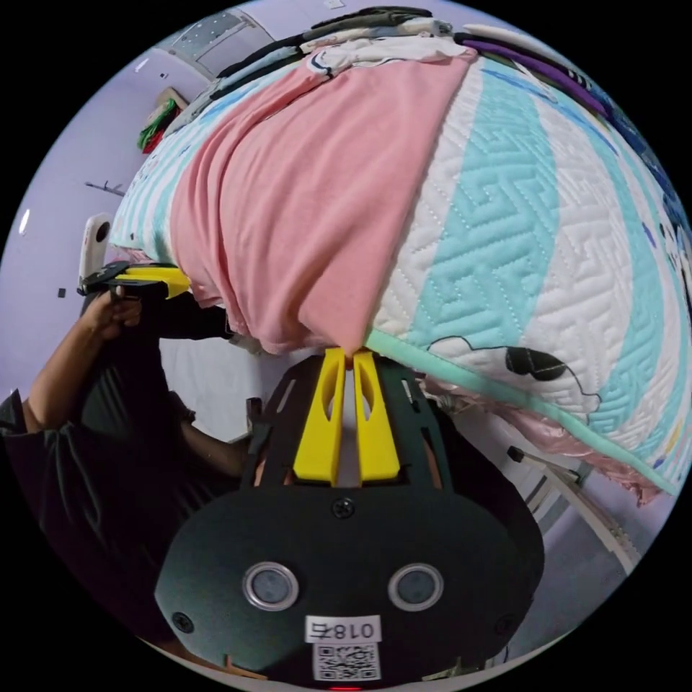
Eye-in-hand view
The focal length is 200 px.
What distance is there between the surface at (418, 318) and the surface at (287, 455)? 8.3 centimeters.
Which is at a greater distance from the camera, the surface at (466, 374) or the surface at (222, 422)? The surface at (222, 422).
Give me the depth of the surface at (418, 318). 9.6 centimeters.
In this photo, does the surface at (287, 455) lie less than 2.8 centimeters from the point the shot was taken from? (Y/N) N.
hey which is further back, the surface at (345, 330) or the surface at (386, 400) The surface at (345, 330).
